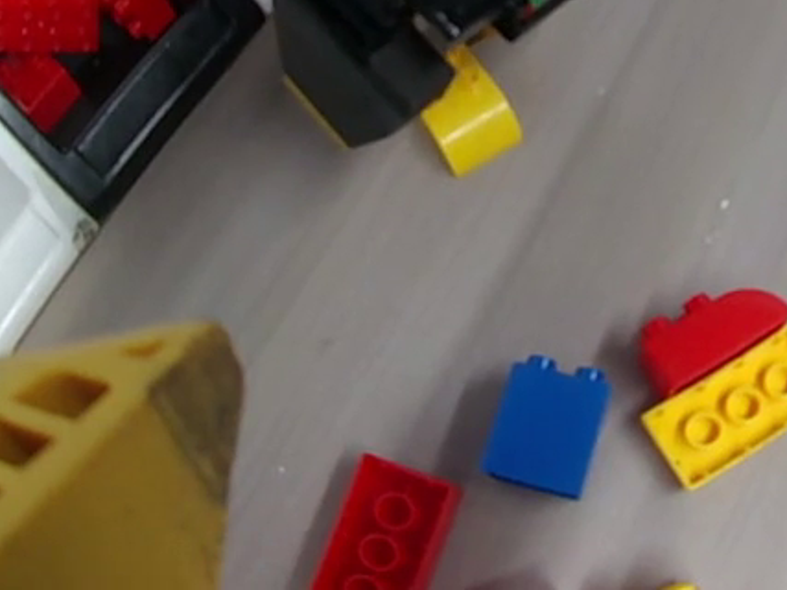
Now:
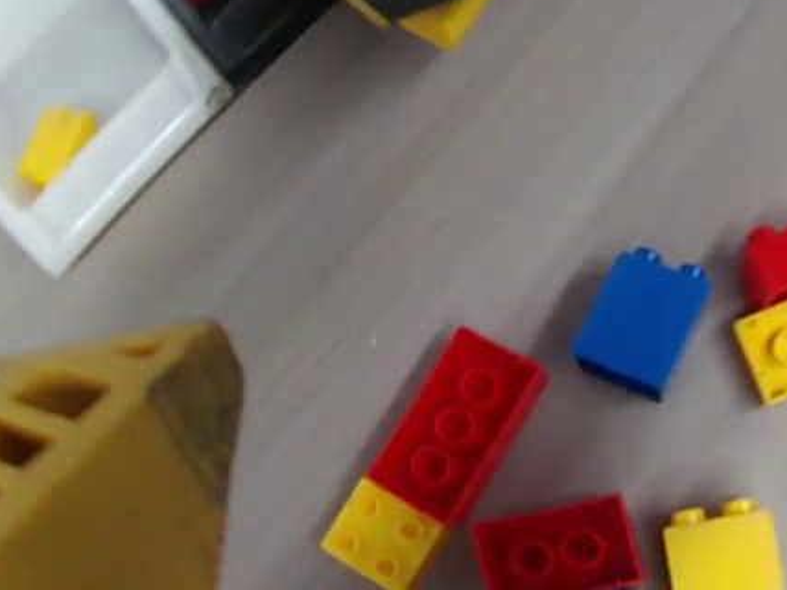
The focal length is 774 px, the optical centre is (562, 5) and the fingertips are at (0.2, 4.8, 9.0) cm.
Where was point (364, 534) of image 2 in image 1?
out of view
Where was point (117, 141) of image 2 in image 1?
out of view
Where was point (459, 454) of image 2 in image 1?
[389, 578]
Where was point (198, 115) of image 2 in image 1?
[67, 253]
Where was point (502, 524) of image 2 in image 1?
out of view
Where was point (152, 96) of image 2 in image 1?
[21, 235]
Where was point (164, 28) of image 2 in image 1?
[21, 164]
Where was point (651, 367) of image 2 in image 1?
[565, 473]
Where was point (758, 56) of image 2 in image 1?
[626, 134]
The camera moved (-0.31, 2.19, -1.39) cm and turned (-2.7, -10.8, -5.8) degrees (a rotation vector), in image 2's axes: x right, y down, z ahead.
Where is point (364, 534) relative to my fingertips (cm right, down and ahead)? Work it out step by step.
In image 1: out of view, so can't triangulate
Depth: about 19.5 cm
Right of the camera: about -6.4 cm
Down from the camera: about 17.1 cm
From the fingertips = (right, down, depth) - fingertips = (-6.4, 17.1, 19.5) - (0.2, 4.8, 9.0) = (-6.6, 12.3, 10.5) cm
Between the fingers? no
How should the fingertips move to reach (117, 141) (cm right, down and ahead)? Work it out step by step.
In image 1: out of view, so can't triangulate
Depth: about 27.4 cm
Right of the camera: about -18.5 cm
Down from the camera: about 5.6 cm
From the fingertips = (right, down, depth) - fingertips = (-18.5, 5.6, 27.4) - (0.2, 4.8, 9.0) = (-18.7, 0.8, 18.4) cm
Between the fingers? no
